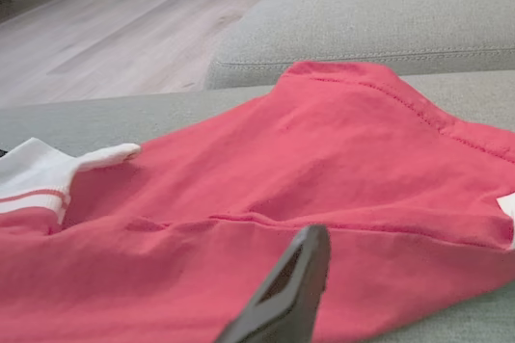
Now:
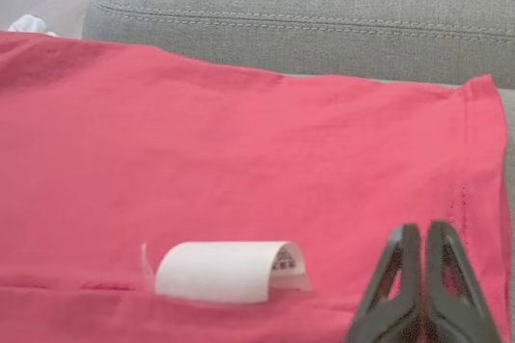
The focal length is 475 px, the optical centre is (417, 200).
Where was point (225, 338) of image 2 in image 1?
[446, 136]
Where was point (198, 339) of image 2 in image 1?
[434, 138]
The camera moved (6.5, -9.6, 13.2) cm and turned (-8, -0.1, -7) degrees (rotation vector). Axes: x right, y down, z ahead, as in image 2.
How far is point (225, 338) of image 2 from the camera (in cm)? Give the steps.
In image 1: (446, 136)
Lens distortion: small
Corrected for the turn = (446, 136) rotated by (8, 0.1, 7) degrees = (460, 71)
Parallax in y = 71 - 338 = -267 px
Pixels from centre = 71 - 200 = -129 px
Depth = (focal length * move down - pixels from centre * move ahead) / parallax = (475 * (-9.6) - (-129) * 13.2) / (-267) = (-4560 - (-1702.8)) / (-267) = -2857.2 / (-267) = 10.7 cm
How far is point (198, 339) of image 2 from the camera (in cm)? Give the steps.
In image 1: (434, 138)
Lens distortion: small
Corrected for the turn = (434, 138) rotated by (8, 0.1, 7) degrees = (447, 72)
Parallax in y = 72 - 339 = -267 px
Pixels from centre = 72 - 200 = -128 px
Depth = (focal length * move down - pixels from centre * move ahead) / parallax = (475 * (-9.6) - (-128) * 13.2) / (-267) = (-4560 - (-1689.6)) / (-267) = -2870.4 / (-267) = 10.8 cm
